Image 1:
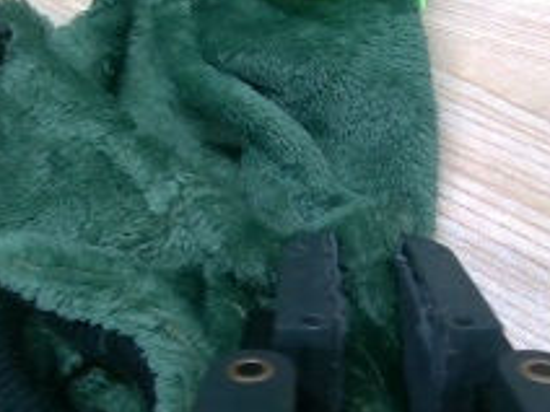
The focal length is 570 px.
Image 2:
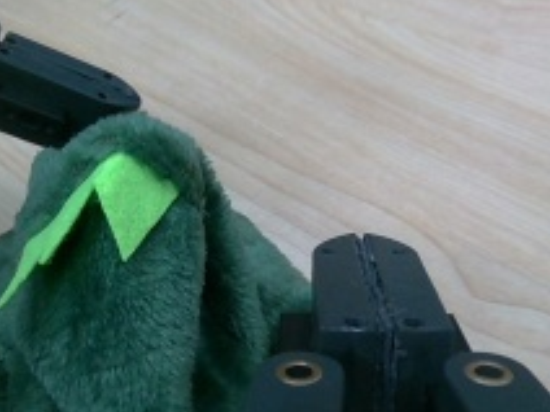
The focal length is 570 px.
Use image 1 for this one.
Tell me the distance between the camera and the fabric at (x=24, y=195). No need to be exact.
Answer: 10 centimeters.
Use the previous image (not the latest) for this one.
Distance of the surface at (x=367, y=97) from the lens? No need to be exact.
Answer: I'd say 10 centimeters.
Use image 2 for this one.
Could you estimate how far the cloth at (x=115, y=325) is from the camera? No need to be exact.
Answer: Around 10 centimeters.
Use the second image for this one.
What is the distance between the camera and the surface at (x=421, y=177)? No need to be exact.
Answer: It's roughly 22 centimeters from the lens.
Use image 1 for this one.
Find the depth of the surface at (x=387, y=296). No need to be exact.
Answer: It's about 9 centimeters away.
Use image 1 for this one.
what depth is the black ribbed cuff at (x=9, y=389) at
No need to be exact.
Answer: Maybe 8 centimeters.
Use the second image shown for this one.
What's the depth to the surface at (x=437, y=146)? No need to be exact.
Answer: 23 centimeters.
